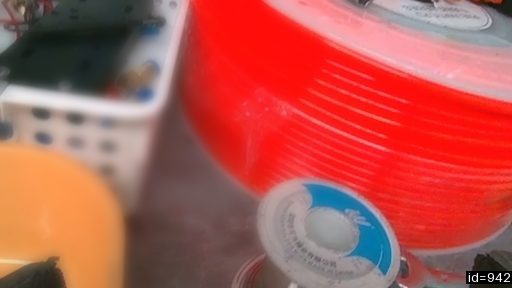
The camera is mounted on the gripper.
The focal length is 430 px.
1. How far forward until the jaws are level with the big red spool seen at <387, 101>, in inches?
4.8 inches
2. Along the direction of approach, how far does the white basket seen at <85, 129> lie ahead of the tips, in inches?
3.8 inches
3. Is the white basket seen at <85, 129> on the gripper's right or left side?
left
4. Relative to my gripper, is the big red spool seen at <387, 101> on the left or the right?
right
